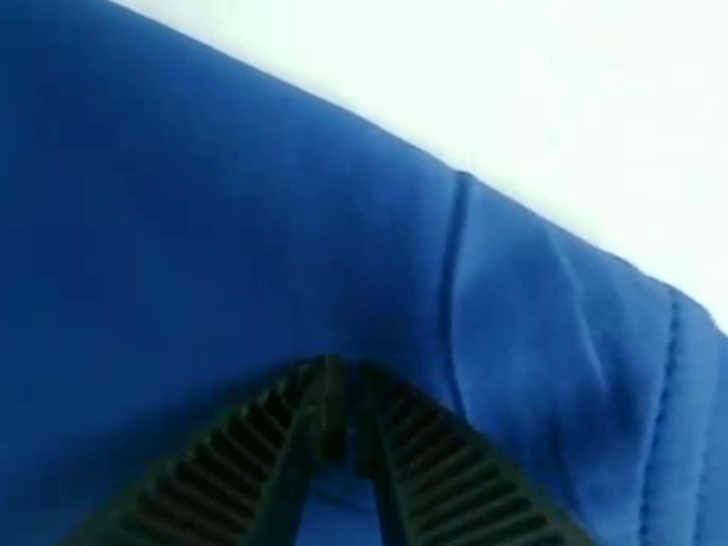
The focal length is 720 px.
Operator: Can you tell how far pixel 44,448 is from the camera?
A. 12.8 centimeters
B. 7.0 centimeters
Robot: A. 12.8 centimeters
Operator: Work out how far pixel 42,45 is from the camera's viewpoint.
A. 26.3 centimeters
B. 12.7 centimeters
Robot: B. 12.7 centimeters
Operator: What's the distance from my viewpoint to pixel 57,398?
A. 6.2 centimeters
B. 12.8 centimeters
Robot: B. 12.8 centimeters
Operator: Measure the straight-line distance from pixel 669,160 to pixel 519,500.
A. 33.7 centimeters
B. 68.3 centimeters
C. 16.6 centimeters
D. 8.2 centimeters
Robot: D. 8.2 centimeters
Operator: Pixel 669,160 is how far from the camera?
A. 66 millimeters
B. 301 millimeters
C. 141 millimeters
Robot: C. 141 millimeters
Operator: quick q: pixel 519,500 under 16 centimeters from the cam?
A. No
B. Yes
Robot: B. Yes
